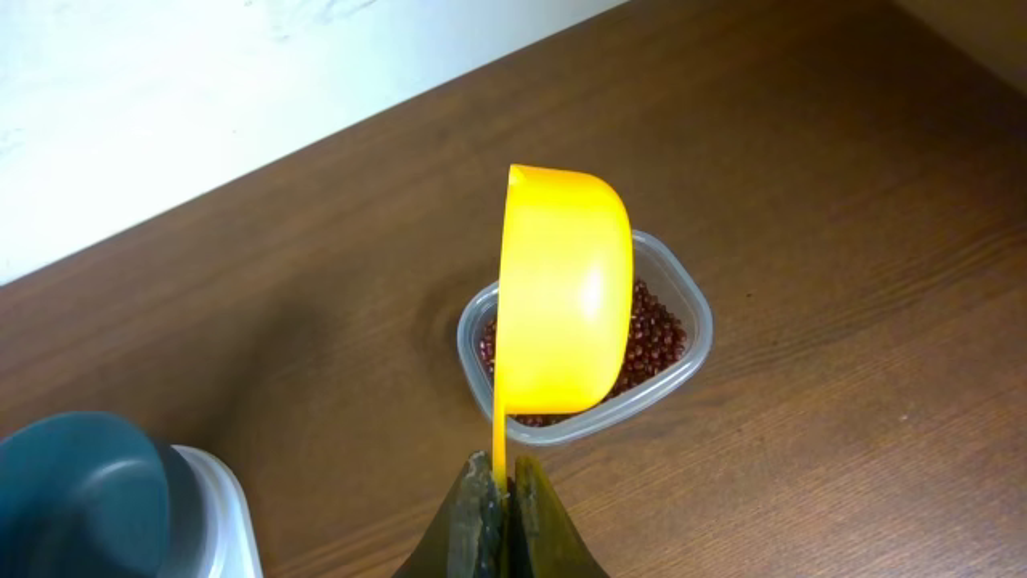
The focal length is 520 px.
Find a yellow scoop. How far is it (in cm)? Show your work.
Pixel: (565, 262)
Edges: (498, 325), (626, 332)
Size in the image = sqrt((626 - 498)^2 + (332 - 325)^2) = 128 px
True size: about 2.6 cm
Depth = focal length * true size / size in the image = 520 * 2.6 / 128 = 10.6 cm
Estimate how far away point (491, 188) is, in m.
0.499
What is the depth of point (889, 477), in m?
0.343
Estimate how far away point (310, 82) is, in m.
0.504
